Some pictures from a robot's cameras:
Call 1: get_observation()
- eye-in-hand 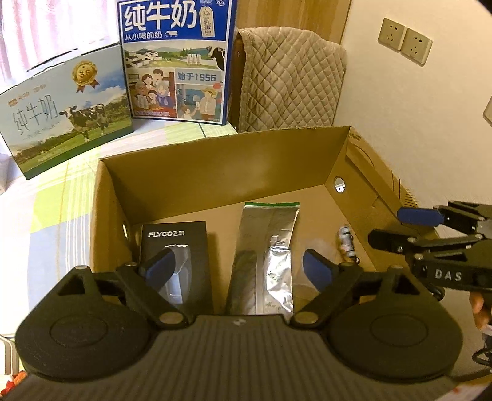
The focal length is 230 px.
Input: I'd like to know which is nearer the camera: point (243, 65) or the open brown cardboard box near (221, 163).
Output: Should be the open brown cardboard box near (221, 163).
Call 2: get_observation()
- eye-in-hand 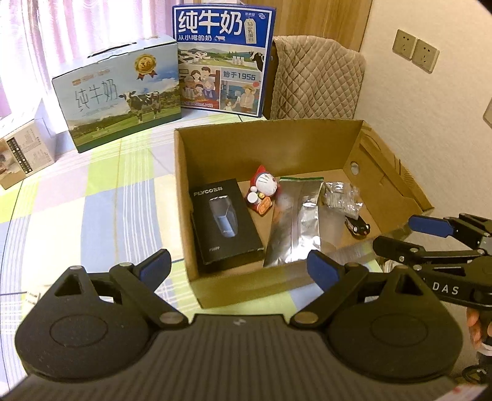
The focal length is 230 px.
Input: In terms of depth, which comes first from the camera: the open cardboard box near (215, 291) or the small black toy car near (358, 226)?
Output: Should be the open cardboard box.
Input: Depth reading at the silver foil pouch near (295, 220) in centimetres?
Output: About 32 cm from the camera.
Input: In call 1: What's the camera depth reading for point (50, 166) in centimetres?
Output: Estimated at 35 cm.
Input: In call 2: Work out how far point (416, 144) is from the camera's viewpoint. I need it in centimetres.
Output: 59 cm from the camera.
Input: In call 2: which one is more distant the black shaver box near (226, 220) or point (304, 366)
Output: The black shaver box near (226, 220) sits farther back.
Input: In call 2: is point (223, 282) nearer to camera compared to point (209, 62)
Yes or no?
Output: Yes.
